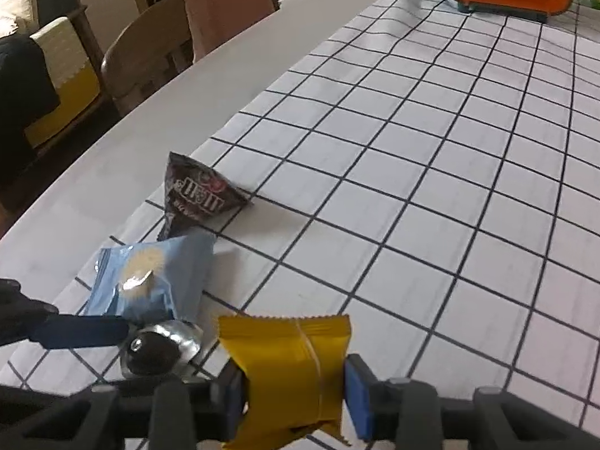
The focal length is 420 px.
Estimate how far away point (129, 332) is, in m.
0.22
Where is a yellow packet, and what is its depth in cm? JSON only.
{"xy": [289, 360], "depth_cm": 12.9}
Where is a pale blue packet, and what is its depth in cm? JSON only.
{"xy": [145, 284], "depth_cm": 22.3}
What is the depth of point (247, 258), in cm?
25.0
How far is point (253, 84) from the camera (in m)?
0.37
